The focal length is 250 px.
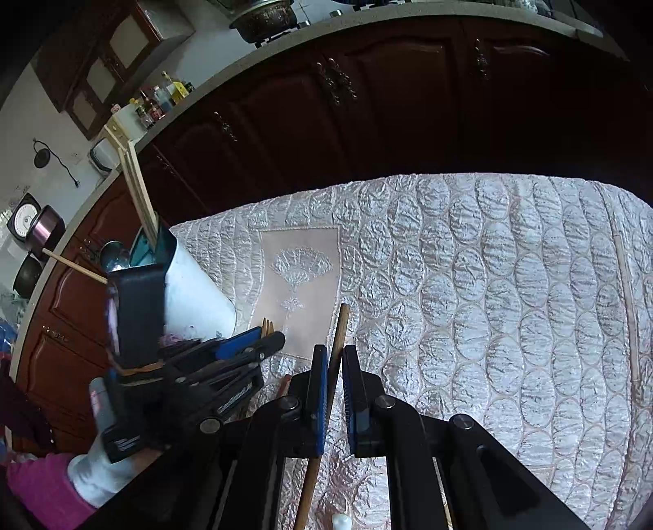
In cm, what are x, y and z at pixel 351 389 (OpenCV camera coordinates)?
(0.8, 3.7, 8.7)

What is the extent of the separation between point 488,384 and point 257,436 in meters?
0.163

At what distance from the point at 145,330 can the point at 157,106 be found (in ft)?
4.780

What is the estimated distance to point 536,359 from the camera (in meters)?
0.137

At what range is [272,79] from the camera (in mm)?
538

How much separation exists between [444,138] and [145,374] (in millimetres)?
852

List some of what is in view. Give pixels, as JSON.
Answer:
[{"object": "brown wooden chopstick", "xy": [333, 367]}]

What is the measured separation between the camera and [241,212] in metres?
0.298

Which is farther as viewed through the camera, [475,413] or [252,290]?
[252,290]

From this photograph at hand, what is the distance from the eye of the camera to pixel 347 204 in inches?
9.13

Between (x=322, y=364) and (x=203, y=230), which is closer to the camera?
(x=322, y=364)

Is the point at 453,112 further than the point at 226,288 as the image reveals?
Yes

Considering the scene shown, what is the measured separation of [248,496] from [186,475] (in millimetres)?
20

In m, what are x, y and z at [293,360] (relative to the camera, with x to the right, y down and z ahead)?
(-0.032, 0.063, 0.220)

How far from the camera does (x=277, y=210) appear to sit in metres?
0.269

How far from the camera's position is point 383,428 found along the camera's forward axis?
0.237ft

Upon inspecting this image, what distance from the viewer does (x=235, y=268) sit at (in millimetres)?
302

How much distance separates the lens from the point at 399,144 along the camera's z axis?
67.5 cm
